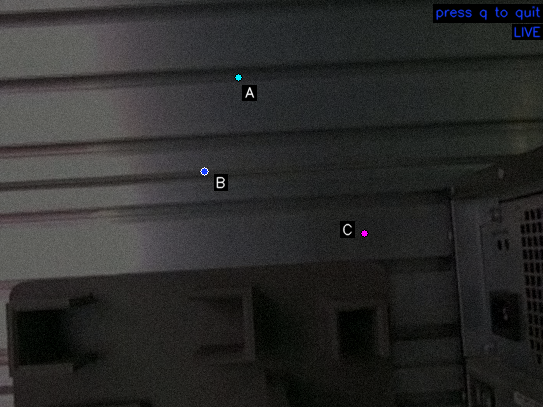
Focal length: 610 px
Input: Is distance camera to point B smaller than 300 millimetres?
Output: No
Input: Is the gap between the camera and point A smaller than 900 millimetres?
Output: Yes
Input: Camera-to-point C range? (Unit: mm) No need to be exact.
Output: 361 millimetres
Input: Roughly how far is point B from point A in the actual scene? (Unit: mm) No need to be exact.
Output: 60 millimetres
